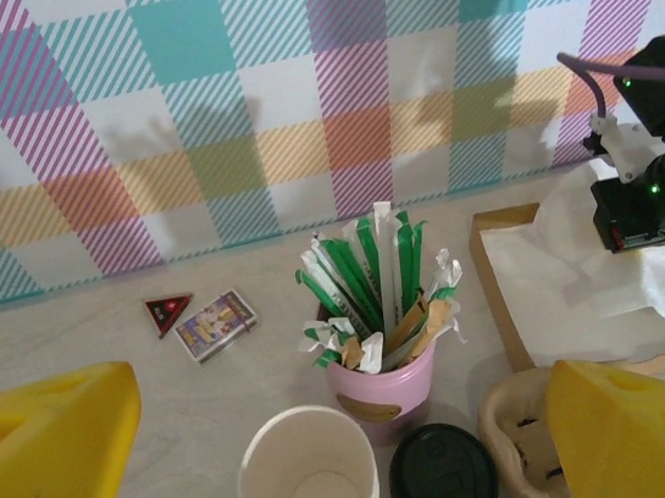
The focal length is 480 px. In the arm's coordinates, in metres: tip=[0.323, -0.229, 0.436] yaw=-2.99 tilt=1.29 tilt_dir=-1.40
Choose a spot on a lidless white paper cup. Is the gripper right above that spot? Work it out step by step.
Lidless white paper cup: at (310, 469)
Going straight down, the gripper lands: below the image
Offset right in the image ≈ -0.046 m
Offset up in the image ≈ 0.098 m
Image right, in the arm's axes = (cos(yaw), sin(yaw)) = (cos(-2.99), sin(-2.99)) = (-0.989, -0.151)
Image up, in the arm's axes = (-sin(yaw), cos(yaw)) = (0.151, -0.989)
Move = offset right * image right + offset up * image up = -0.046 * (-0.989, -0.151) + 0.098 * (0.151, -0.989) = (0.060, -0.090) m
Target = tip + move = (0.323, -0.229) + (0.060, -0.090) = (0.383, -0.319) m
Length of the move = sqrt(0.060^2 + (-0.090)^2) = 0.108 m
Lined up (within 0.02 m)? 0.108 >= 0.02, so no
